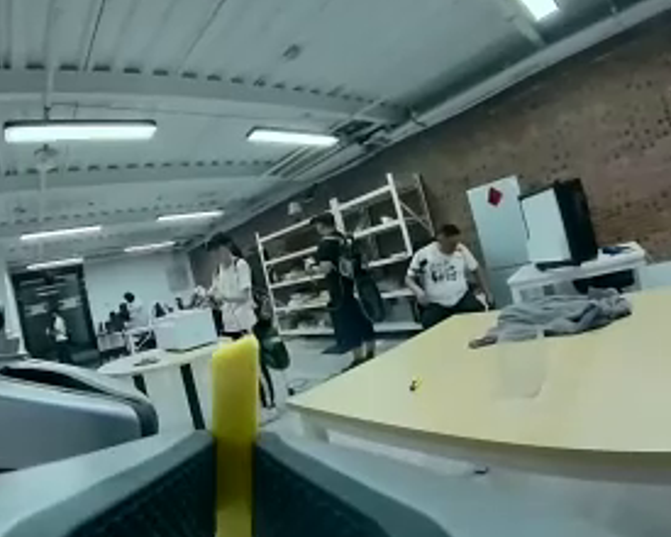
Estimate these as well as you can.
Which one is deeper in the image, the spot at [301, 32] or the spot at [198, 1]? Tell me briefly.
I think the spot at [301, 32].
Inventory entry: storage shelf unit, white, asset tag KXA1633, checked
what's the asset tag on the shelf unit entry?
KXA1633
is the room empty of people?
No, there are several people in the room.
depth of the spot at [555, 164]
I need it in centimeters. Tell me briefly.
It's 380 cm away.
Compare the depth of the spot seen at [235, 482] and the spot at [111, 103]; which is closer to the camera? Tell me briefly.
The nearer one is the spot seen at [235, 482].
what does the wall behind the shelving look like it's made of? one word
brick
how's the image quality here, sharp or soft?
soft and blurry
Measure the straight-line distance from the spot seen at [235, 482] to the spot at [555, 164]. I need it in centimeters. Tell me briefly.
Best guess: 458 cm.
